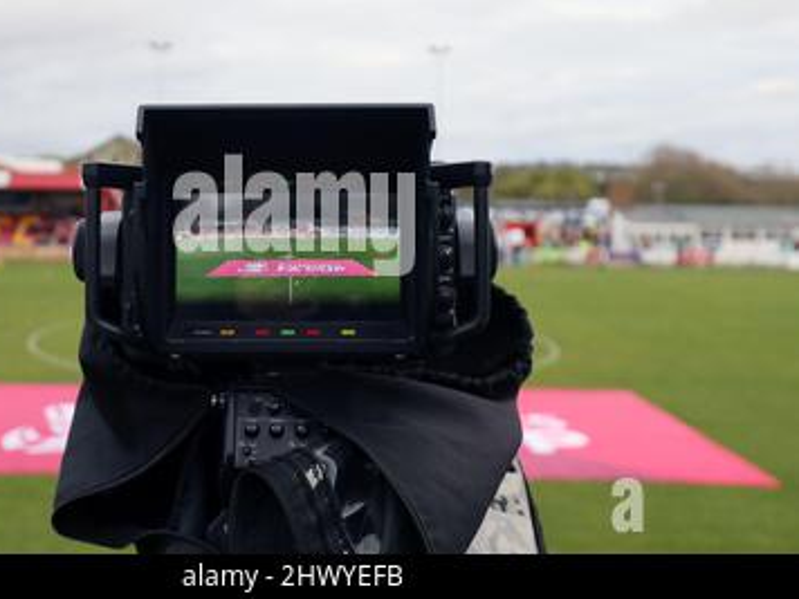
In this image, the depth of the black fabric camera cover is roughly 91.0 centimetres.
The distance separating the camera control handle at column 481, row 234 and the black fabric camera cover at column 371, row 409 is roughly 14.3 centimetres.
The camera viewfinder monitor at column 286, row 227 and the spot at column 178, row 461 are 20.2 centimetres apart.
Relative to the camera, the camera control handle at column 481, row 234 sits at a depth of 91.4 centimetres.
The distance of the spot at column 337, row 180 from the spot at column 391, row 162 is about 4.0 centimetres.
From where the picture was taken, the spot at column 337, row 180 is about 91.3 centimetres away.
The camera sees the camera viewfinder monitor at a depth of 90.9 centimetres.
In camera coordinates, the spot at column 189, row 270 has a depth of 89.8 centimetres.
